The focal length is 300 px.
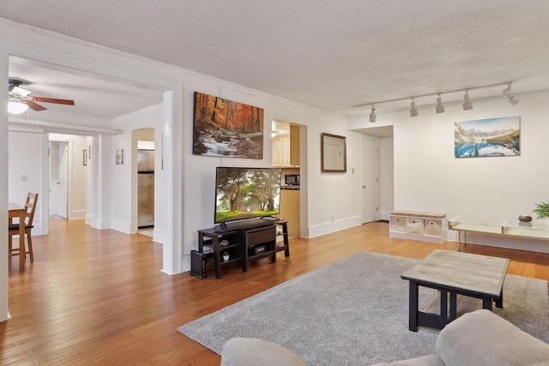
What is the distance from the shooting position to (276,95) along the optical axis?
495cm

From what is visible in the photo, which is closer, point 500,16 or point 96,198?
point 500,16

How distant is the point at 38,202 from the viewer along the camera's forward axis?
19.7ft

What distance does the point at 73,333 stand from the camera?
228 cm

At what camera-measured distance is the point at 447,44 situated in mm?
3039

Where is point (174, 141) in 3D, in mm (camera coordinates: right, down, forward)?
(-1208, -498, 3627)

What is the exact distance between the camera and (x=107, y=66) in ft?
9.99

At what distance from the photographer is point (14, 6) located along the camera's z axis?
2301mm

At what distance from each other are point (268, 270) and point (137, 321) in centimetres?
171

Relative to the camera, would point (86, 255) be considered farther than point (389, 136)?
No

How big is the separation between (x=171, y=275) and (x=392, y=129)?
221 inches

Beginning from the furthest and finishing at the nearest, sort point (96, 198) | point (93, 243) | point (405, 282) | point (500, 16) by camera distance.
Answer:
point (96, 198) > point (93, 243) > point (405, 282) > point (500, 16)

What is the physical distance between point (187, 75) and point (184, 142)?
84 cm

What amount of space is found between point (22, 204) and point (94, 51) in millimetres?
4553

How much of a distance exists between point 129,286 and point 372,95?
176 inches

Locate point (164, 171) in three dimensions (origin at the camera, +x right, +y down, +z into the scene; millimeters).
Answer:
(-1368, -149, 3725)

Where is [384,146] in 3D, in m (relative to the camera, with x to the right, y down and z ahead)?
(2.98, -1.00, 8.12)

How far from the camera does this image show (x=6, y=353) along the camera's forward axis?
1995 mm

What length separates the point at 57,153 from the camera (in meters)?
9.30

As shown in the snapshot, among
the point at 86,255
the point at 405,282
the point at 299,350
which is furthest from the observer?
the point at 86,255

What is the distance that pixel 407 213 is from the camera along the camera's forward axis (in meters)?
5.75

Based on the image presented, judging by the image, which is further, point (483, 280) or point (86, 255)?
point (86, 255)

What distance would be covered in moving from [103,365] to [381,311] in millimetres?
2131
